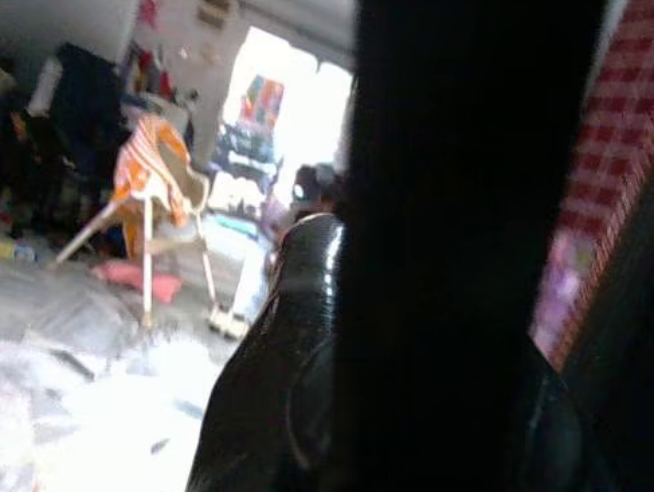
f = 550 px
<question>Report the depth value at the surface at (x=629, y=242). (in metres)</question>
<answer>around 0.84 metres</answer>
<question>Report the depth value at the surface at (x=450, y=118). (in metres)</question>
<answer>around 0.05 metres</answer>
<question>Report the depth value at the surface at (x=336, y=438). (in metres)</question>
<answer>around 0.06 metres</answer>
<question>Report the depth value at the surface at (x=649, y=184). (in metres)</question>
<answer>around 0.83 metres</answer>
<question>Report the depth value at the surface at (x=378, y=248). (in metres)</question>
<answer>around 0.06 metres</answer>
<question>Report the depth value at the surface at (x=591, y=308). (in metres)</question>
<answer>around 0.85 metres</answer>
